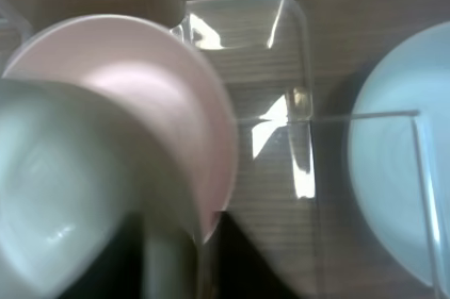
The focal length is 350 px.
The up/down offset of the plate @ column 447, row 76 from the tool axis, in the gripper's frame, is 0.8 centimetres up.
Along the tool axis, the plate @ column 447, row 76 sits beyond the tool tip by 10.8 centimetres.
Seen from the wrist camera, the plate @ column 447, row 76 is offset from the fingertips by 14.9 centimetres right.
